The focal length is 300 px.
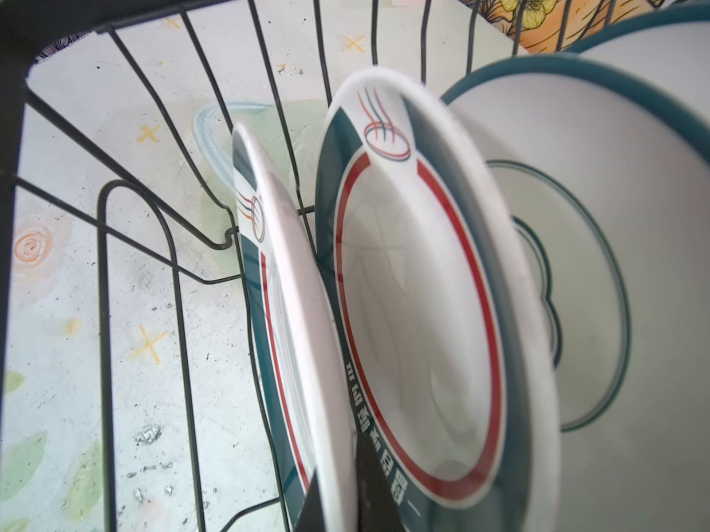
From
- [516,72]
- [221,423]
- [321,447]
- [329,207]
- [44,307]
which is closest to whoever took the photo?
[321,447]

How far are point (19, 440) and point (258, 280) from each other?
0.667 feet

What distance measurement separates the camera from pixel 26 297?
229 millimetres

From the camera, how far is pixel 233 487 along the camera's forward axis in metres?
0.190

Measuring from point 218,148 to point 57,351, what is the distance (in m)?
0.198

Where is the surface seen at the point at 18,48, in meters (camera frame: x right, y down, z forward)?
(-0.109, -0.067, 0.098)

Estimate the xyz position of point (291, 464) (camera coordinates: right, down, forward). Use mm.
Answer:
(-37, 110, 169)

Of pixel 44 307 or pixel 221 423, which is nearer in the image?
pixel 221 423

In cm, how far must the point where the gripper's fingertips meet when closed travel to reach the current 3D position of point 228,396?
14.9

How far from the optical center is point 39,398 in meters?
0.205

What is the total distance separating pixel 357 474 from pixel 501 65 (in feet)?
0.390

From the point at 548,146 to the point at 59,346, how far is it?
322 mm

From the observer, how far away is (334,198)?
16.8 cm

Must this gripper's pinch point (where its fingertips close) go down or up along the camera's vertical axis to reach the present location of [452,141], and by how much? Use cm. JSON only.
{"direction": "up", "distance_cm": 8.1}

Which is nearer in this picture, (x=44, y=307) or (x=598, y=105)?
(x=598, y=105)

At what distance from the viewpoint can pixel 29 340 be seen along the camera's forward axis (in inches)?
8.60

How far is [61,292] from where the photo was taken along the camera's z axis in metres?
0.231

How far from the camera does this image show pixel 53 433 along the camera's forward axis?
19.8 centimetres

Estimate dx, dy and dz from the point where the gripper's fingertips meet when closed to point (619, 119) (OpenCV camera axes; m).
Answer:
(0.068, -0.089, -0.015)

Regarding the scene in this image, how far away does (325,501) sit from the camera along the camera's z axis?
0.060 metres

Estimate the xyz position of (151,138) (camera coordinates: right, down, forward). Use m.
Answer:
(-0.189, -0.110, 0.279)

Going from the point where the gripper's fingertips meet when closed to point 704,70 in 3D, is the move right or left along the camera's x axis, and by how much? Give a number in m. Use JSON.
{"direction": "right", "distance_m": 0.113}

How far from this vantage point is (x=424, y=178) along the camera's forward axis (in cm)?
9.2

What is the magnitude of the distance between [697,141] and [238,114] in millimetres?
308

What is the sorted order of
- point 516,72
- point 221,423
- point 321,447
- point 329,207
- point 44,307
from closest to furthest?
point 321,447 < point 516,72 < point 329,207 < point 221,423 < point 44,307

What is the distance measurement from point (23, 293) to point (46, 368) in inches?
2.55

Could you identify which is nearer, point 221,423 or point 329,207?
point 329,207
